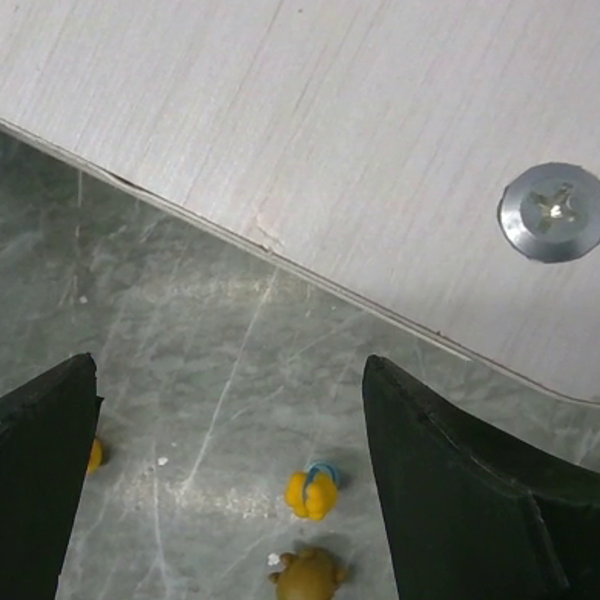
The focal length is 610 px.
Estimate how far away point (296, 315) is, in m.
0.434
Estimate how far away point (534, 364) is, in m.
0.069
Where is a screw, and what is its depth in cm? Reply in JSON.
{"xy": [553, 210], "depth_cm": 6.9}
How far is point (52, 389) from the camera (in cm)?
11.7
